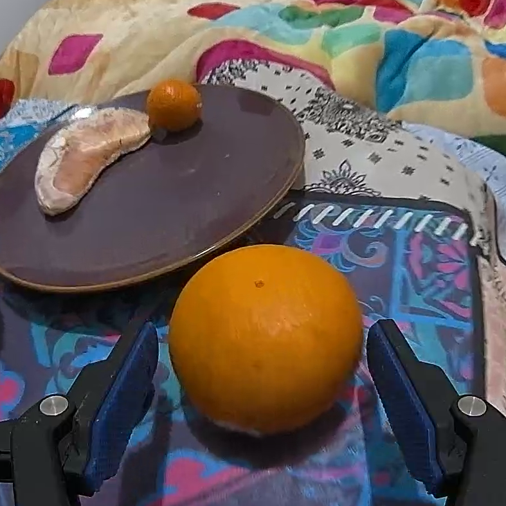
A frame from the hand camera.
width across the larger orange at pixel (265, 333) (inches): 2
